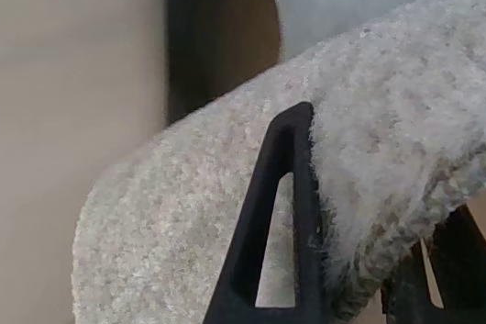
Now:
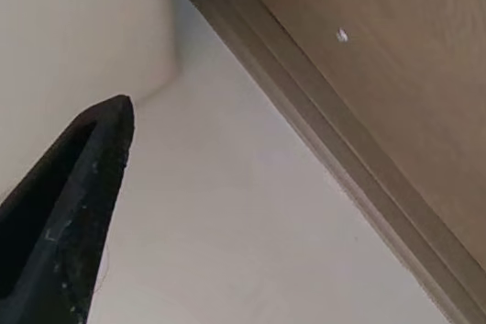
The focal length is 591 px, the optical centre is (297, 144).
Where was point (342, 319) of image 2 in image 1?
out of view
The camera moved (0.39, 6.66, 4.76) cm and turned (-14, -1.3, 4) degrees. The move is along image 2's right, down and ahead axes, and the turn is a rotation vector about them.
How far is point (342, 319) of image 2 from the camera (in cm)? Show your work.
Match in image 1: out of view, so can't triangulate
Depth ≈ 70.5 cm
